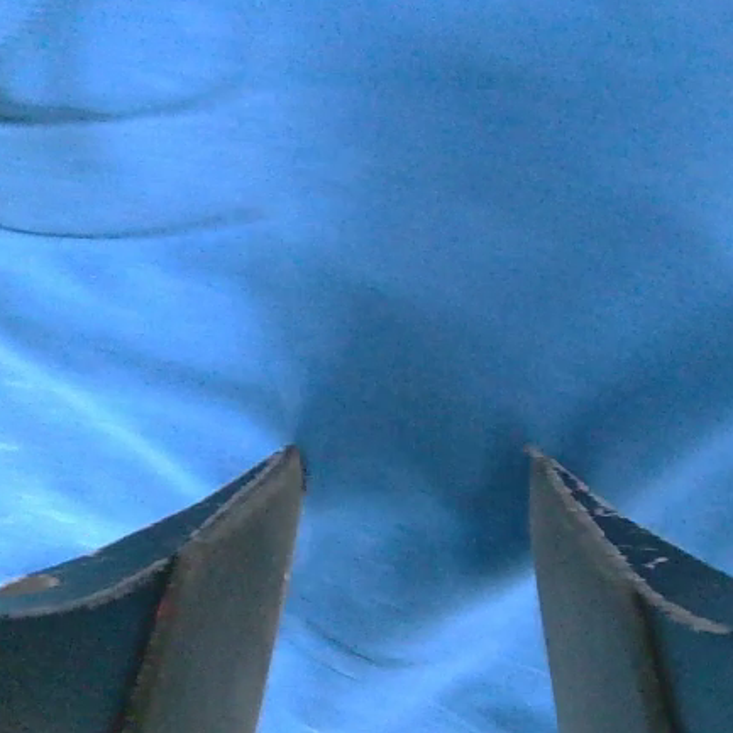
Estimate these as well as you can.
Input: Estimate the distance from the camera to the blue cloth @ (405,231). Use centimetres.
Output: Approximately 12.9 centimeters
Input: what's the side-to-side gap from the fingers to the blue cloth @ (405,231)
Use centimetres.
Output: 0.1 centimeters left
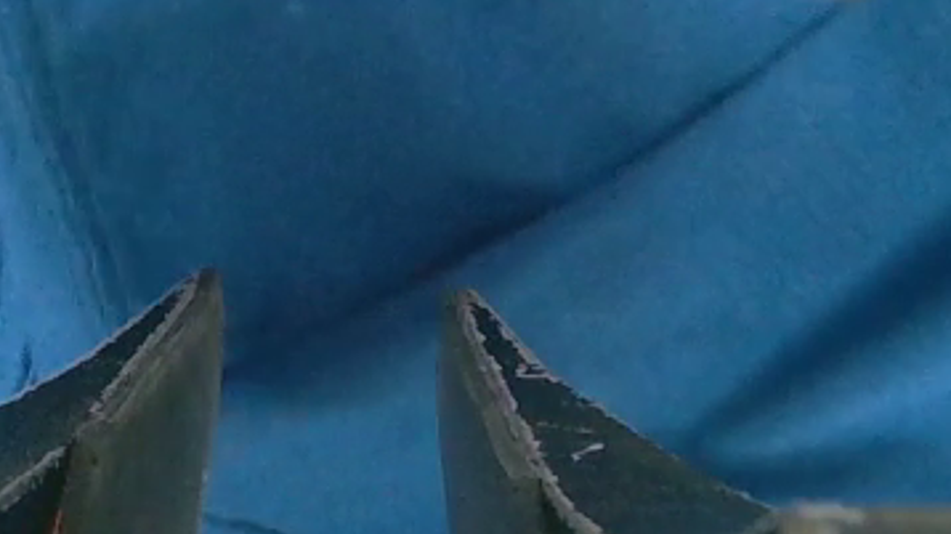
Input: Estimate the distance from the camera to the navy cloth @ (877,243). Use centimetres.
Output: Approximately 16.4 centimeters
Input: what's the side-to-side gap from the fingers to the navy cloth @ (877,243)
Use centimetres.
Output: 8.7 centimeters right
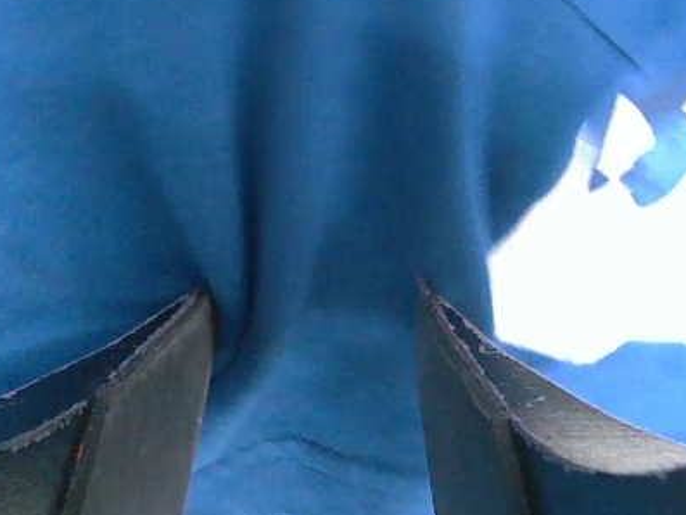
Input: Estimate the distance from the camera to the navy cloth @ (123,59). Use centimetres.
Output: Approximately 11.9 centimeters
Input: what's the side-to-side gap from the fingers to the navy cloth @ (123,59)
Use centimetres.
Output: 3.2 centimeters left
